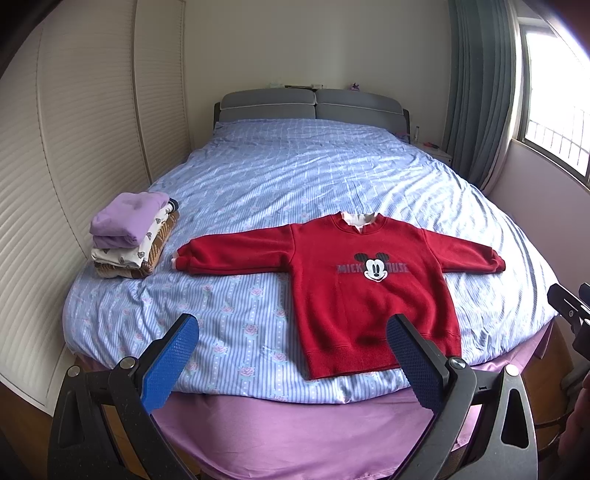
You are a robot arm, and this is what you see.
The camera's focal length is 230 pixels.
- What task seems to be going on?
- folding clothes
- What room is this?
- a bedroom
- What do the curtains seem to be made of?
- fabric
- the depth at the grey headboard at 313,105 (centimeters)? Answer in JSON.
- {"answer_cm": 177.3}
